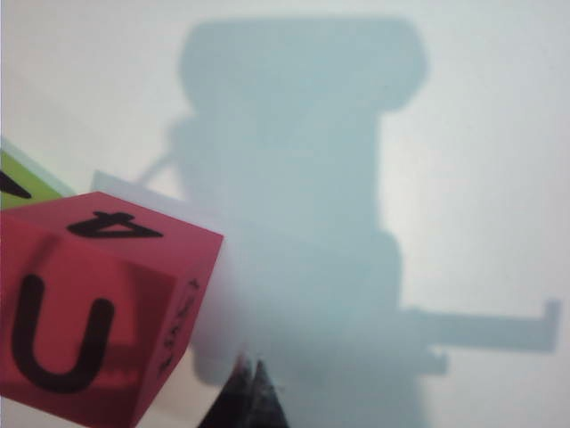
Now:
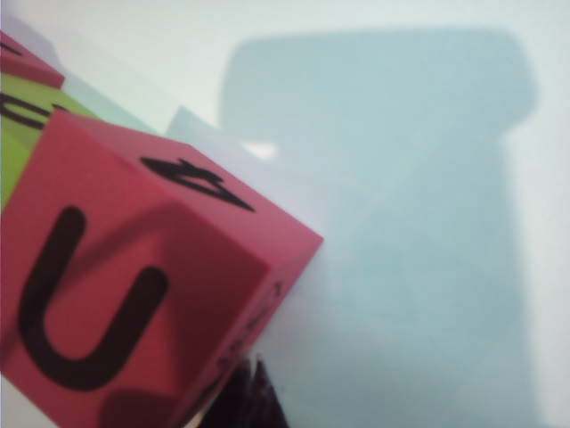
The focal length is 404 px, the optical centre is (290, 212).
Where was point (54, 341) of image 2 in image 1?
moved
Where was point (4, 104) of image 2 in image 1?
out of view
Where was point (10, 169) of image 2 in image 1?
out of view
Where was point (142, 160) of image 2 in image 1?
on the gripper
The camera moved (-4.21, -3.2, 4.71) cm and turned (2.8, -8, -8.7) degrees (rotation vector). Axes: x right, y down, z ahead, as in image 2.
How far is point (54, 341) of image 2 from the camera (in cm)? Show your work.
Match in image 1: it moved, so can't triangulate
Estimated depth ≈ 7.7 cm
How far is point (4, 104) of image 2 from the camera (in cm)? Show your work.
Match in image 1: out of view, so can't triangulate
Estimated depth ≈ 9.6 cm
